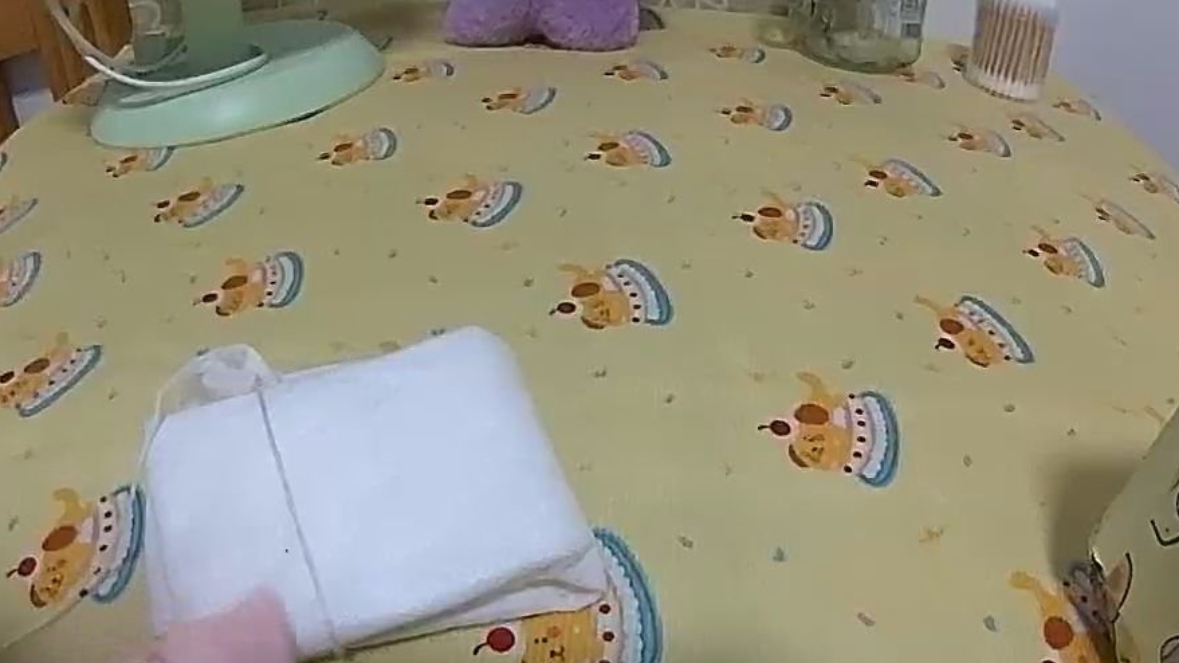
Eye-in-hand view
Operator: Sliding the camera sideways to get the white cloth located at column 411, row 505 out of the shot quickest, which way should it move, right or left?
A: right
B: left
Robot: A: right
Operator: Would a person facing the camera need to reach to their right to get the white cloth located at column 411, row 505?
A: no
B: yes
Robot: B: yes
